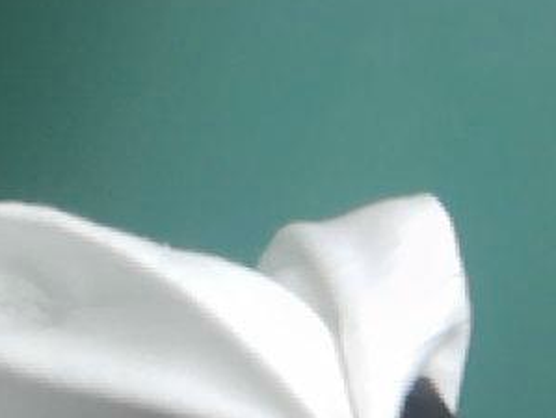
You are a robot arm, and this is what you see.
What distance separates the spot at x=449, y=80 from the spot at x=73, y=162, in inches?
Best guess: 5.1 in.
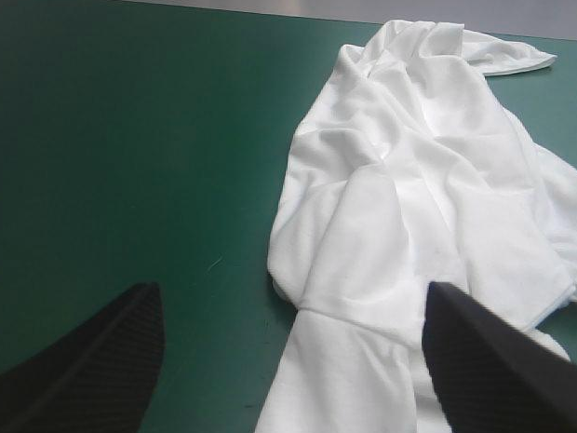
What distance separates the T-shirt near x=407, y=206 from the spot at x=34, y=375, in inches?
Best guess: 10.4 in.
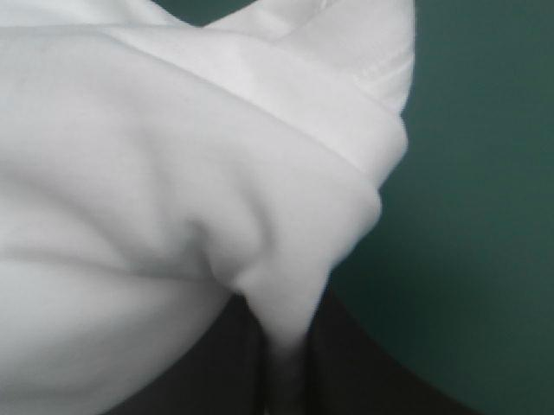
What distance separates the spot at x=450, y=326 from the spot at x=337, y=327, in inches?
Best guess: 3.2 in.
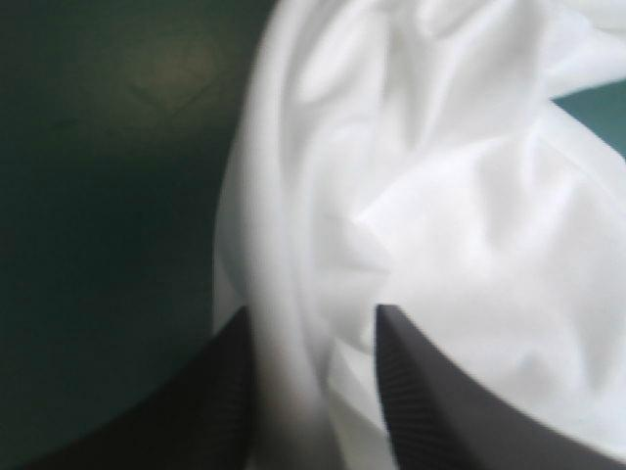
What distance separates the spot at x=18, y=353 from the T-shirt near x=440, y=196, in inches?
Best guess: 6.1 in.
